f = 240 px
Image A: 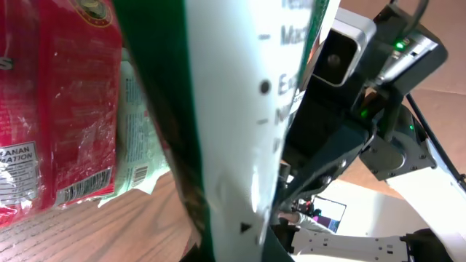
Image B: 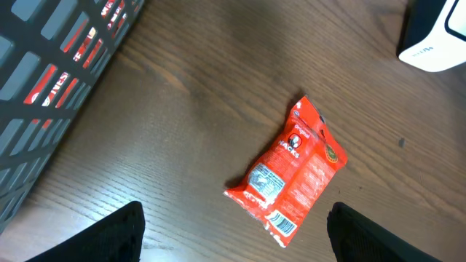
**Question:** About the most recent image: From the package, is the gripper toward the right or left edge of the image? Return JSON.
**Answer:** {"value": "right"}

